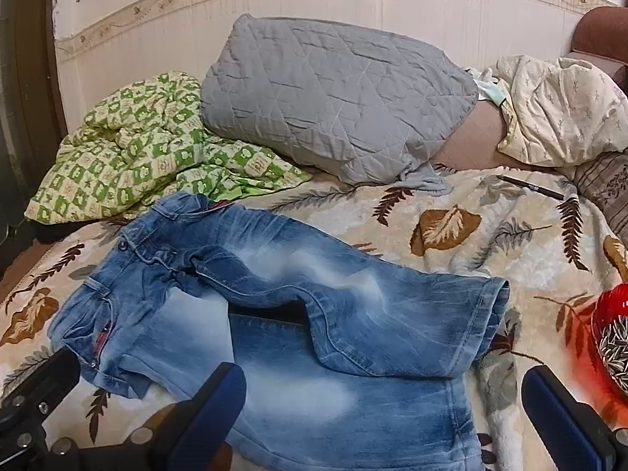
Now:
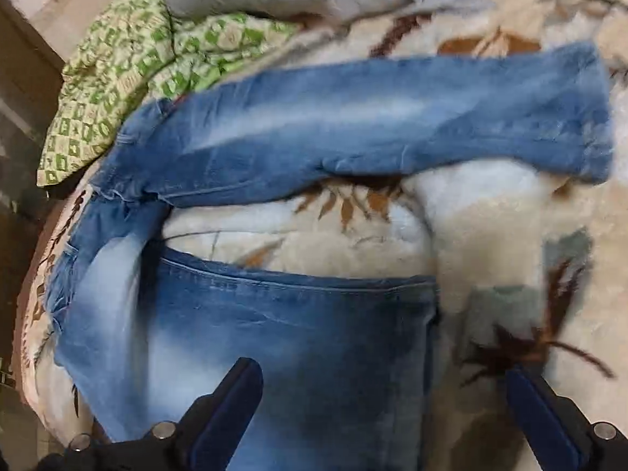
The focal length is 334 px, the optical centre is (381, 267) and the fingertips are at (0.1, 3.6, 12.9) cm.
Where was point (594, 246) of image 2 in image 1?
[520, 314]
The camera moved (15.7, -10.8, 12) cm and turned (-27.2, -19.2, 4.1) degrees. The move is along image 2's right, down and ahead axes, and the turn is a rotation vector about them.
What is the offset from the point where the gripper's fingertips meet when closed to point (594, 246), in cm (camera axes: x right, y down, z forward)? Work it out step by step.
Match in image 1: (520, 314)
Lens distortion: too large to triangulate
Estimated depth: about 16.3 cm
Right of the camera: about 12.3 cm
Down from the camera: about -1.2 cm
Offset = (right, down, depth) - fingertips = (12.3, -1.2, 16.3) - (0.1, 3.6, 12.9) = (12.2, -4.8, 3.4) cm
If I closed now, would that point be between the fingertips? no
